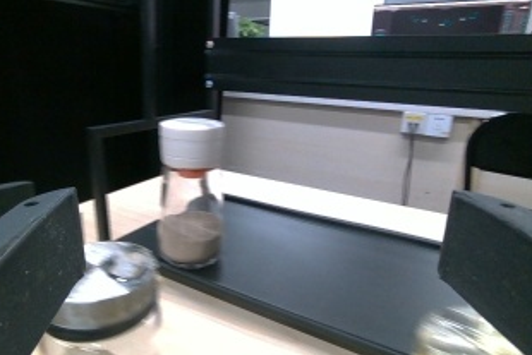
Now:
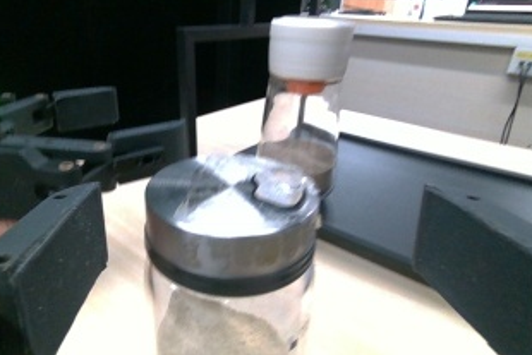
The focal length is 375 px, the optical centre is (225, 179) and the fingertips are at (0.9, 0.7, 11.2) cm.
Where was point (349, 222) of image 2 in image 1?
[233, 278]
